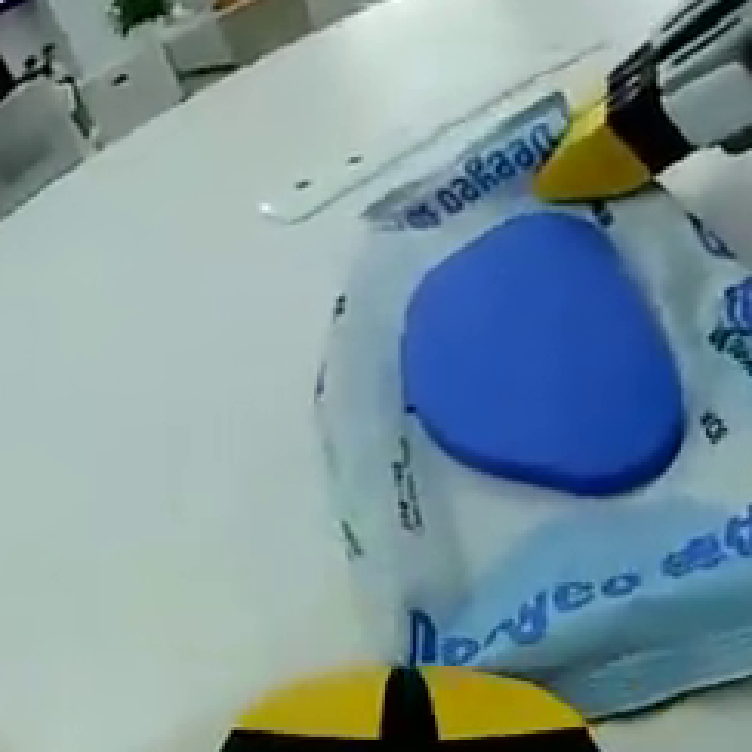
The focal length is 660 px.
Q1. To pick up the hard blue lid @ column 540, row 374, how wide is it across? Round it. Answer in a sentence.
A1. The hard blue lid @ column 540, row 374 has a width of 7 cm.

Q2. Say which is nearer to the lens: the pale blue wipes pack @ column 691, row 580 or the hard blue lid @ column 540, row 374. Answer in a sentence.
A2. Of the pale blue wipes pack @ column 691, row 580 and the hard blue lid @ column 540, row 374, the shallower in depth is the pale blue wipes pack.

